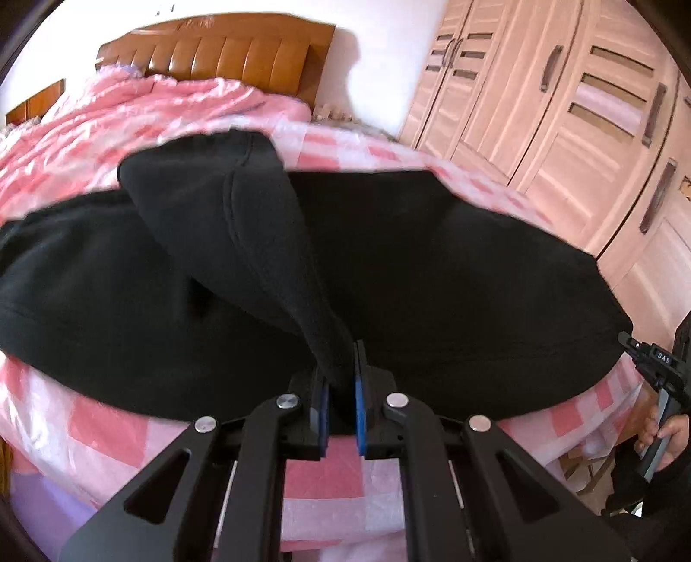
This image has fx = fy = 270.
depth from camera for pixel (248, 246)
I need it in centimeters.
It's about 13.7 centimeters away.
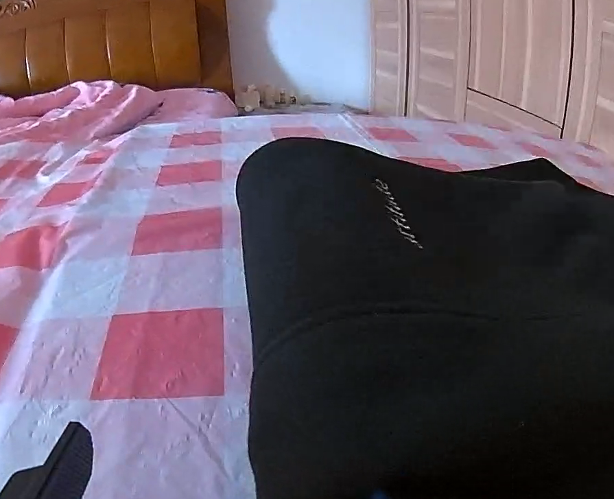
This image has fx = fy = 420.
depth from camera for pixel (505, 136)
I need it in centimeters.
It's about 56.9 centimeters away.
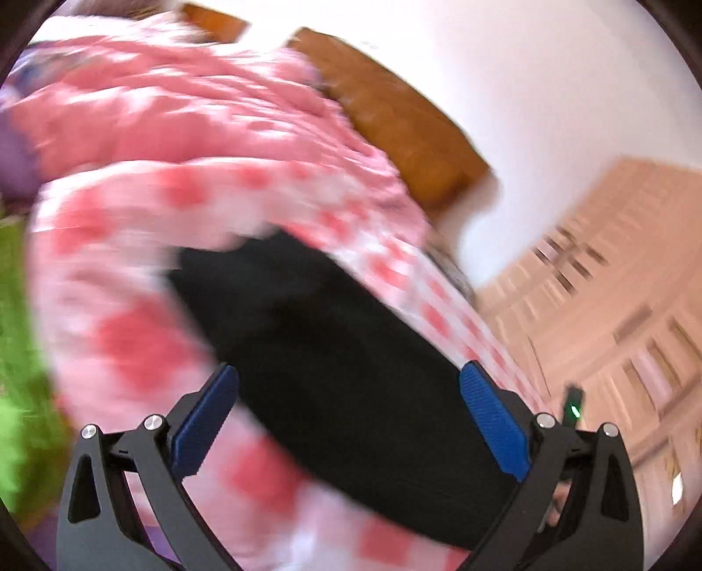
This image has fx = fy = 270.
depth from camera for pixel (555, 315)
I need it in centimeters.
It's about 103.4 centimeters away.
